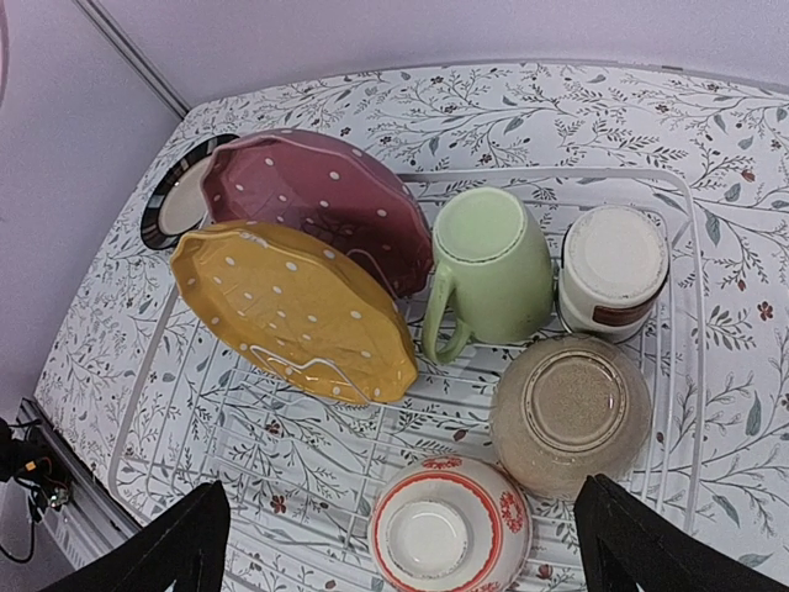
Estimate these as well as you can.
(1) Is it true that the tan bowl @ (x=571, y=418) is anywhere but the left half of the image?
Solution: yes
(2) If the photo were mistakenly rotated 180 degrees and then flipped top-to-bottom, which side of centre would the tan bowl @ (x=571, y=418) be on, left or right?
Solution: left
